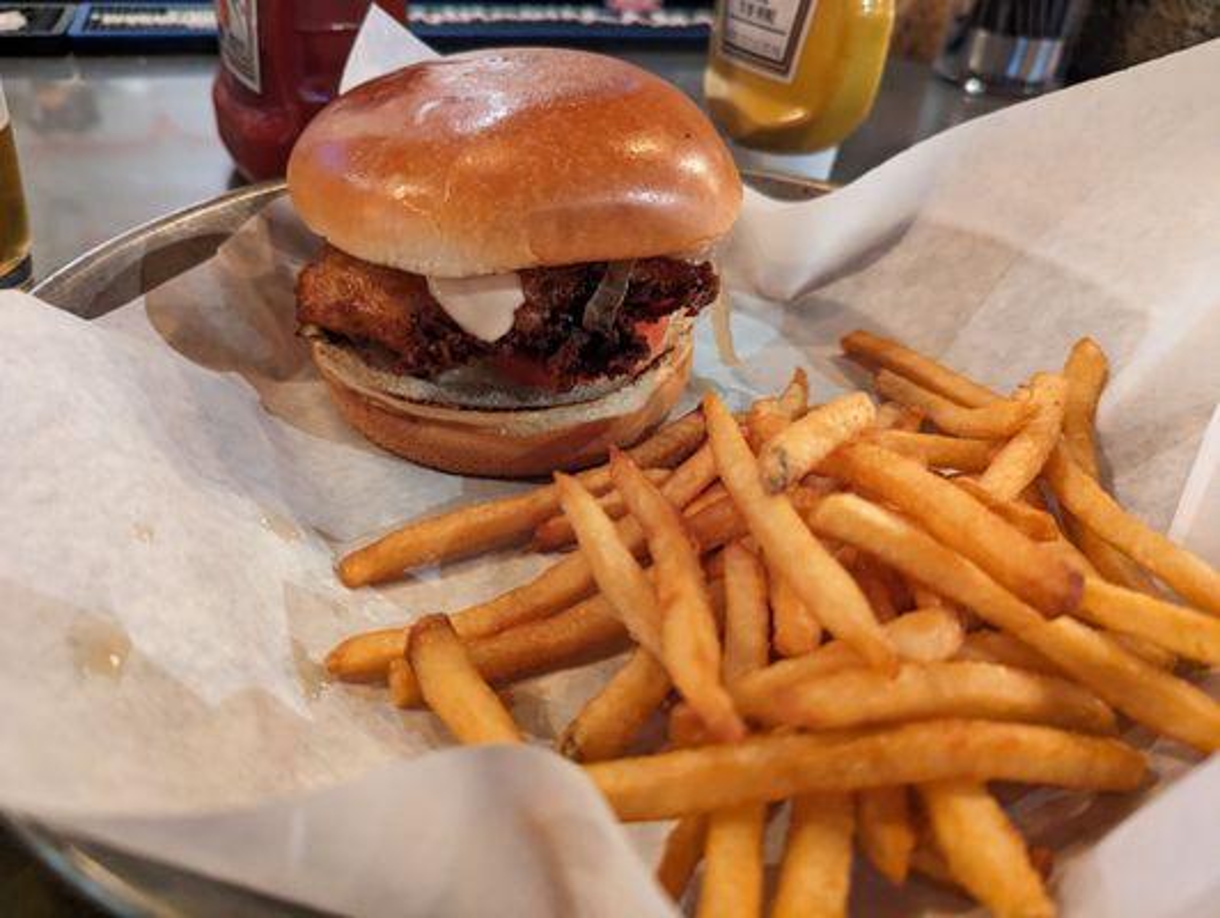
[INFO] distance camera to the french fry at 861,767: 29.7cm
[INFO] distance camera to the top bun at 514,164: 38.8cm
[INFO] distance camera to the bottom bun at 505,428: 41.0cm
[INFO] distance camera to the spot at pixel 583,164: 39.0cm
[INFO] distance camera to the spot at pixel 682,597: 31.5cm
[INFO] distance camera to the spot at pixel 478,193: 38.6cm
